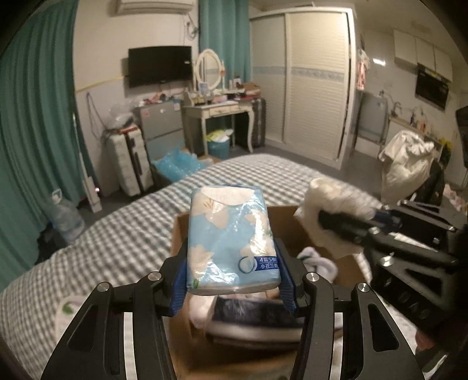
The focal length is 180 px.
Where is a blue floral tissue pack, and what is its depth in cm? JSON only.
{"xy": [231, 255], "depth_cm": 9.3}
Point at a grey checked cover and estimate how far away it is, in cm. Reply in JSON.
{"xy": [129, 244], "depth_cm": 27.5}
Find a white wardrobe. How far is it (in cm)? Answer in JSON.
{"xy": [303, 50], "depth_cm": 146.2}
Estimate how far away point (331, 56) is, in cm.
127.8
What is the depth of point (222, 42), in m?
1.617
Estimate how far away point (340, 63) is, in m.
1.260
